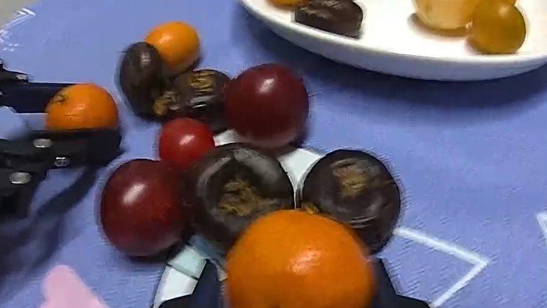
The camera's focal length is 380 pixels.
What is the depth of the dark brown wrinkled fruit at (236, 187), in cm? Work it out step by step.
Physical size ≈ 3.8 cm
Endpoints: (190, 219), (277, 161)
Size in the image = √((277 − 190)² + (219 − 161)²) = 105 px
Distance = focal length × physical size / size in the image = 380 × 3.8 / 105 = 13.8 cm
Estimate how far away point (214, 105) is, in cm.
18.1
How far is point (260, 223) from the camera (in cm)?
11.3
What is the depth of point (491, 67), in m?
0.161
